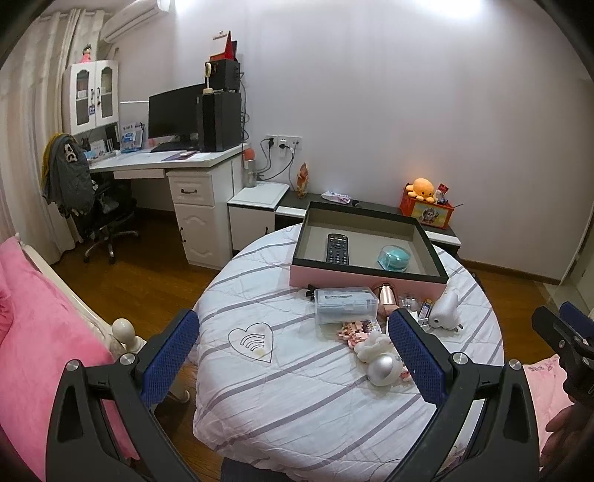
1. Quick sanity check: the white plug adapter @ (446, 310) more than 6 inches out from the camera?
Yes
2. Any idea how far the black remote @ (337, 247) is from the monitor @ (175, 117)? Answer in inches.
61.5
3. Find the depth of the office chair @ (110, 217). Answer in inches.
54.1
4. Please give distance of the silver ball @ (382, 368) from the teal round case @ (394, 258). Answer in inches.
9.6
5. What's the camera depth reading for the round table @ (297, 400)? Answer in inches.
8.8
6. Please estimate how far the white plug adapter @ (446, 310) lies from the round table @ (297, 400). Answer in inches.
10.2
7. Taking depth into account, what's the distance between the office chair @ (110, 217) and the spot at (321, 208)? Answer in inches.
67.3
